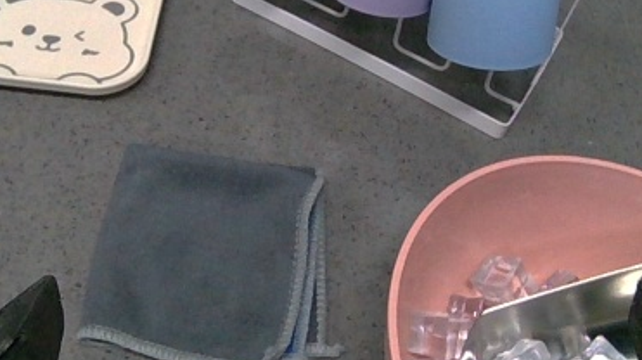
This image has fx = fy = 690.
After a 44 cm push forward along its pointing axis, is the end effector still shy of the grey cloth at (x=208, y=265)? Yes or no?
no

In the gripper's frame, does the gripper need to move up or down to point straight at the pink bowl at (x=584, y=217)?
down

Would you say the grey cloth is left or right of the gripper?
left

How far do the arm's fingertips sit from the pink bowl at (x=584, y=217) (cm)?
approx. 28.5 cm

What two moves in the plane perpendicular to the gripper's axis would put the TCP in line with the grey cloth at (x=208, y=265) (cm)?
left: 4.5 cm / down: 17.2 cm

